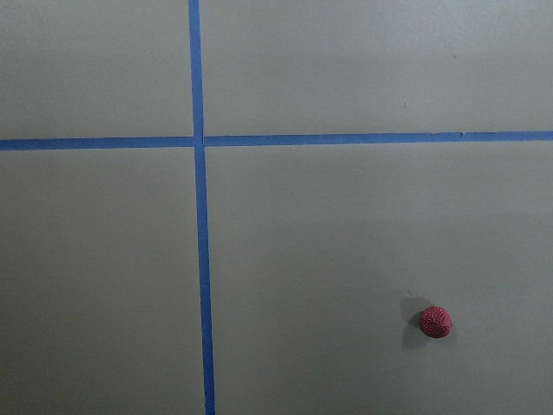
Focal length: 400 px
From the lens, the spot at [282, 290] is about 394 mm away.
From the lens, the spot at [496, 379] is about 424 mm away.
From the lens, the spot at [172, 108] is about 374 mm away.
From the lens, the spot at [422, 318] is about 399 mm away.
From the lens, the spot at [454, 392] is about 419 mm away.
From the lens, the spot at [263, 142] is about 385 mm away.
